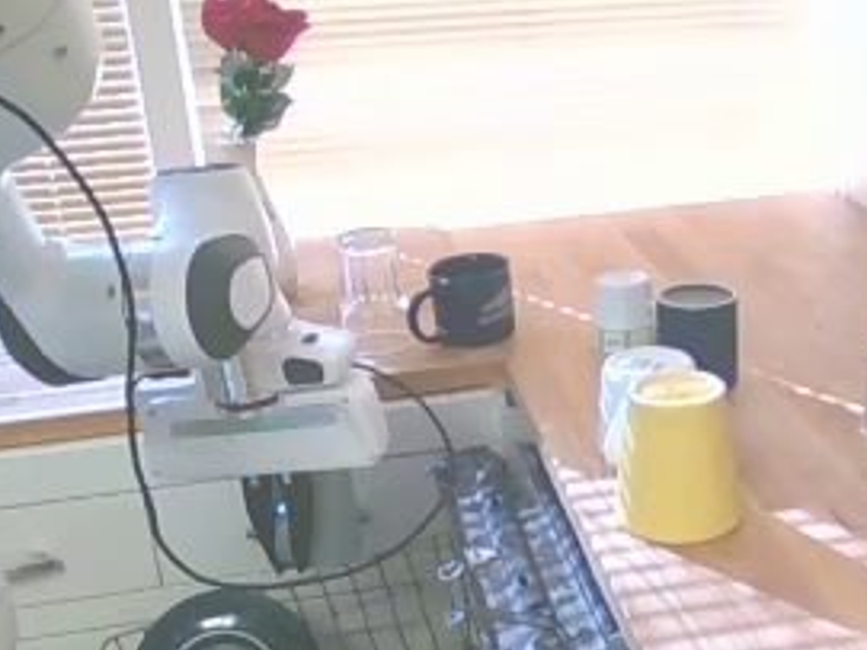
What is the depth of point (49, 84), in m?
0.693
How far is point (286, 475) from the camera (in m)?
1.041
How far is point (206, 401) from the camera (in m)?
1.013
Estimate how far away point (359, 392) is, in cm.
101.2
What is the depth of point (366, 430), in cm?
101.0
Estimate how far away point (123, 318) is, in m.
0.860
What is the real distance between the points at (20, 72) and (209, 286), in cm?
21.3
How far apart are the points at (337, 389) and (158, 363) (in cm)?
14.9
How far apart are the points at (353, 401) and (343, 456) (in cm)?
5.1
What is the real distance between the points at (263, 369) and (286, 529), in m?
0.159
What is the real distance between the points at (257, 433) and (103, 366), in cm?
16.0
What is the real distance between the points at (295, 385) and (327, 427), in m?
0.048
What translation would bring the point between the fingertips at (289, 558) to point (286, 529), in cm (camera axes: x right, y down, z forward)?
0.3, -2.7, -2.5
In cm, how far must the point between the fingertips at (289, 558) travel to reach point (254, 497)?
6.8
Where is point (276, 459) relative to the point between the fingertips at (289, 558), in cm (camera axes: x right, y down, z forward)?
0.2, -8.8, -6.0
